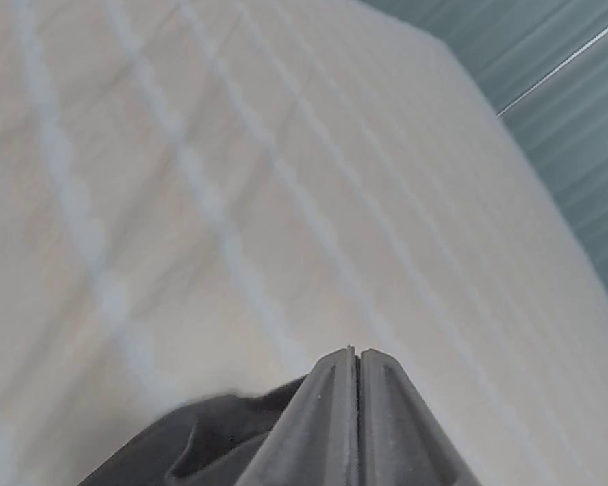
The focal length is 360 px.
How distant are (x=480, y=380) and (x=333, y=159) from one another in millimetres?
258

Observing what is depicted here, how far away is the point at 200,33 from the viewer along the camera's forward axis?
0.950 feet

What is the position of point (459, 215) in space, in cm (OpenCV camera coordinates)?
(20.3, -3.3, 44.0)

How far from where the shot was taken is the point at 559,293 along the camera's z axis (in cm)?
57.2

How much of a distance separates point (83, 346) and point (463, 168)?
551 mm

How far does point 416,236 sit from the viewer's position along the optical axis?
35.4cm

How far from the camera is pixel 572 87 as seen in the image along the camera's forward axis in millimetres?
1049

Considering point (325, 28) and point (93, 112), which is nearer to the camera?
point (93, 112)

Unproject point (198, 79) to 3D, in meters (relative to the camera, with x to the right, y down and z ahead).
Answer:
(-0.089, -0.129, 0.266)

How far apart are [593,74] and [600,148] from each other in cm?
29.9

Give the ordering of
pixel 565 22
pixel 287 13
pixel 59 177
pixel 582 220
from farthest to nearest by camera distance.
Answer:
pixel 582 220 > pixel 565 22 > pixel 287 13 > pixel 59 177

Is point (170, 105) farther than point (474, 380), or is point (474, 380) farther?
point (474, 380)

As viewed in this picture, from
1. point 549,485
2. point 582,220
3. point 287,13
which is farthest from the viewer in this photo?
point 582,220

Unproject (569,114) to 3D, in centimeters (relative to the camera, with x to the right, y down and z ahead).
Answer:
(103.6, -47.5, 109.2)

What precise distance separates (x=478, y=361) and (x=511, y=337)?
0.097m

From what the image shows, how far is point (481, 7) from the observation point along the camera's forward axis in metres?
1.145

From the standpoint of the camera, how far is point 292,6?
0.427 m

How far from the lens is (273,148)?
0.930 ft

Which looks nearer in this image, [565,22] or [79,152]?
[79,152]

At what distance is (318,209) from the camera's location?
0.284 meters

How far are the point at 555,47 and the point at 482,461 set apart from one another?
1468 mm

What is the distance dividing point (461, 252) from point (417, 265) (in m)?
0.103

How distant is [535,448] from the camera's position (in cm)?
31.6
